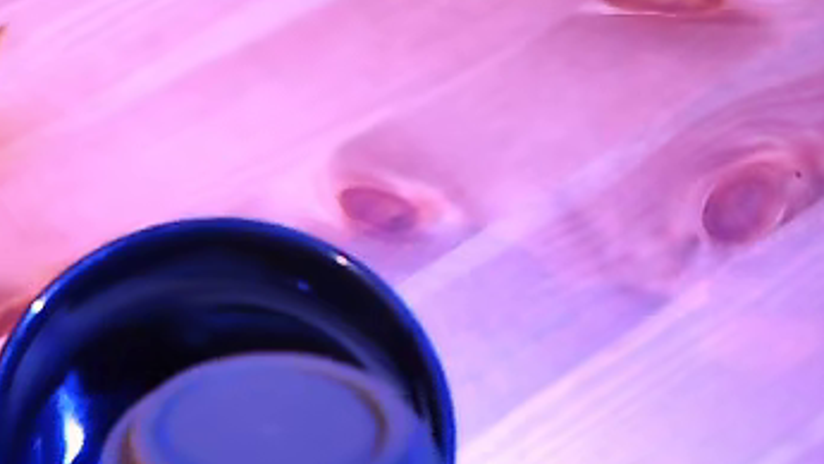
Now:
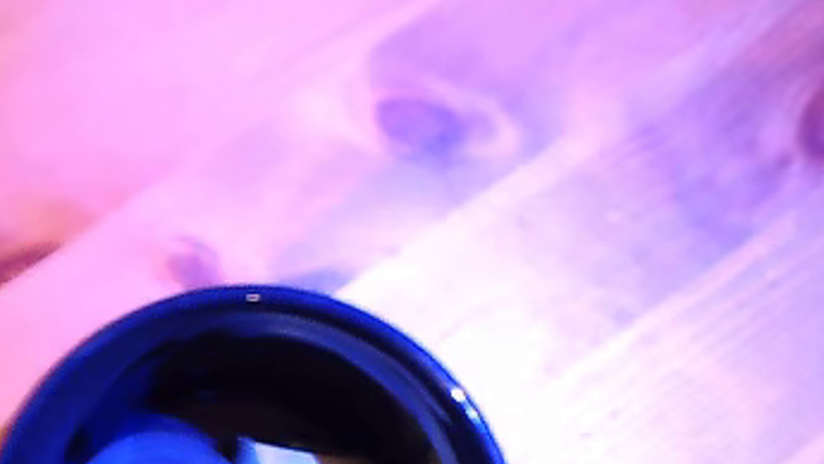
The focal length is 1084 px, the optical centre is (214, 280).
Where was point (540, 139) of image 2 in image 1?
[481, 222]
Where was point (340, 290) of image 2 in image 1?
hidden
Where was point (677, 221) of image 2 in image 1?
[603, 288]
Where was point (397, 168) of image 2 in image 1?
[359, 241]
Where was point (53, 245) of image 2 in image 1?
hidden
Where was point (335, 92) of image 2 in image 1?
[304, 182]
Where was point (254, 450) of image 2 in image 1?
moved
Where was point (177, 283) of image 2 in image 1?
hidden
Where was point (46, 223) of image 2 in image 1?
hidden
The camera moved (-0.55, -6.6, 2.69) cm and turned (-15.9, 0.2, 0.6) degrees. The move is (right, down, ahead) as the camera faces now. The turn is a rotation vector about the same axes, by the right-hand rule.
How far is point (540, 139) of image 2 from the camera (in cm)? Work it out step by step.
Same point in image 1: (481, 222)
Lens distortion: small
Corrected for the turn = (481, 222) rotated by (15.9, -0.2, -0.6) degrees = (490, -95)
Parallax in y = -95 - 139 = -234 px
Pixels from centre = -95 - 280 = -375 px
Depth = (focal length * move down - pixels from centre * move ahead) / parallax = (1084 * (-6.6) - (-375) * 2.69) / (-234) = (-7154.4 - (-1008.75)) / (-234) = -6145.65 / (-234) = 26.3 cm
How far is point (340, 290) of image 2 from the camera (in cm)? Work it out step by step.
Same point in image 1: hidden, so can't triangulate
Depth ≈ 25.3 cm
